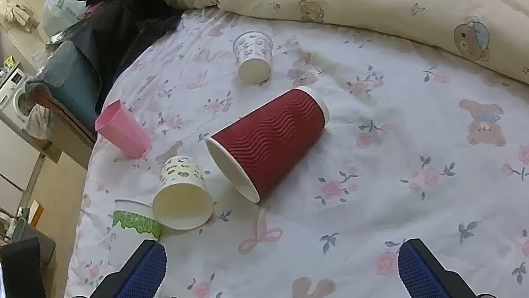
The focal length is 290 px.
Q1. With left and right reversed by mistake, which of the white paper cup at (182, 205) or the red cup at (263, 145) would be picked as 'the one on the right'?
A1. The white paper cup

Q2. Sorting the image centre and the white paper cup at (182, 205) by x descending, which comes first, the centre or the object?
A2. The centre

